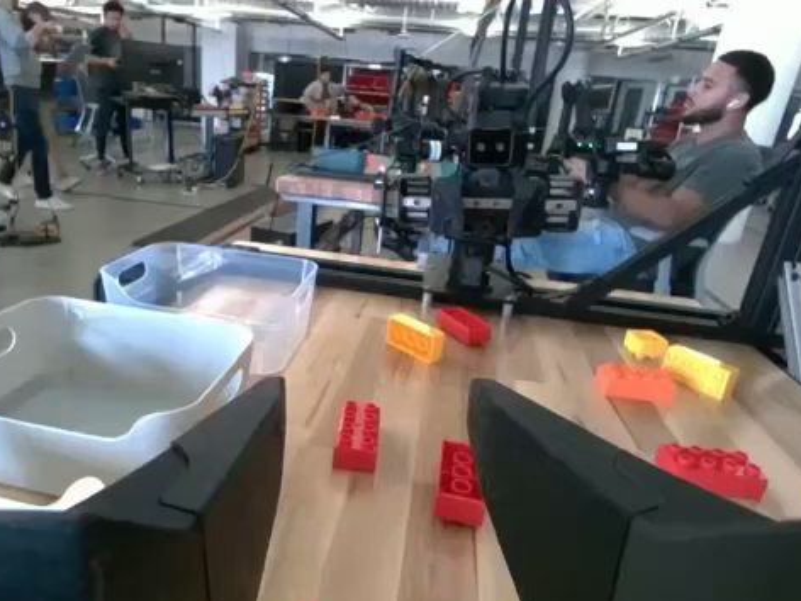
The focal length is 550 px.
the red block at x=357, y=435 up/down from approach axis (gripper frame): Down: 17 cm
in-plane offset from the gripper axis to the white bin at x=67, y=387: Left: 24 cm, down: 16 cm
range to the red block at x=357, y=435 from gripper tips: 31 cm
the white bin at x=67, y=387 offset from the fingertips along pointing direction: 31 cm
